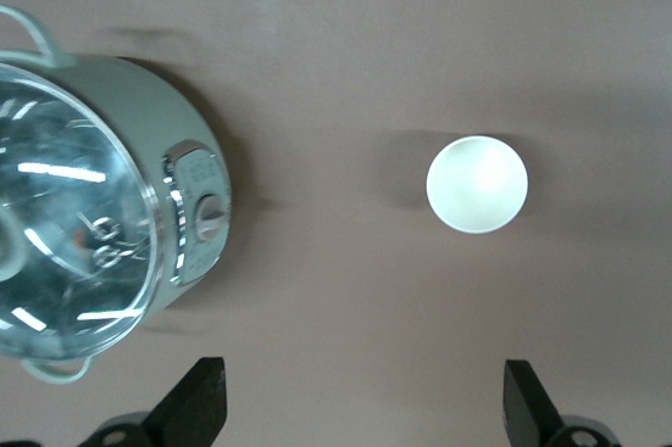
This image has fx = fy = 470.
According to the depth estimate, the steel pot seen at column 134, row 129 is 13.6 inches from the camera.
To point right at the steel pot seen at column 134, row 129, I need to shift 7.1 inches to the left and 4.0 inches up.
